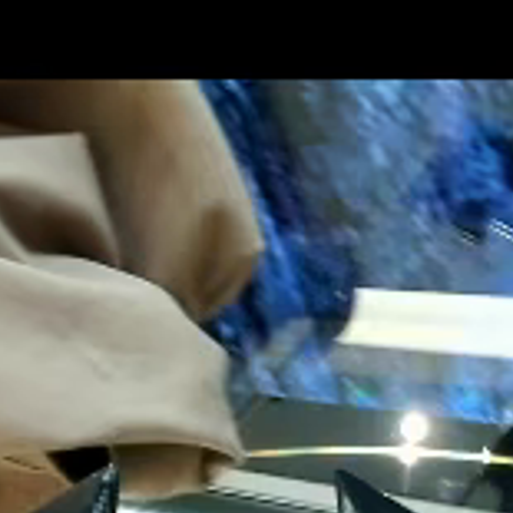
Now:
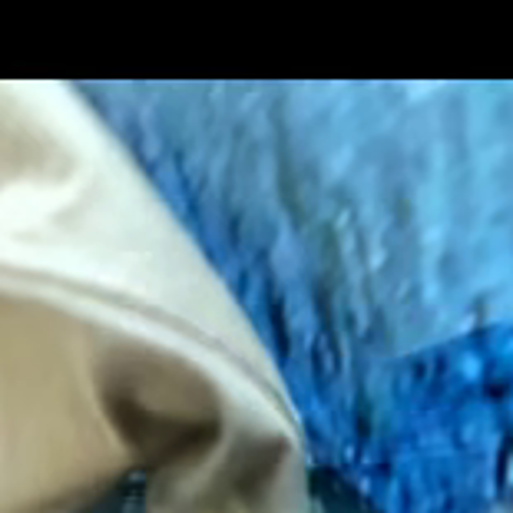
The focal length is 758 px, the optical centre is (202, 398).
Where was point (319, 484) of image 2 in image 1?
on the gripper
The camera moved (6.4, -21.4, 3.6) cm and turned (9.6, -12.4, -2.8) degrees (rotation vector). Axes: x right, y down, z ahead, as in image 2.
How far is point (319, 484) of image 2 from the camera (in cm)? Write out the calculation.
In image 1: it moves with the camera, so can't triangulate
Estimated depth ≈ 15.4 cm
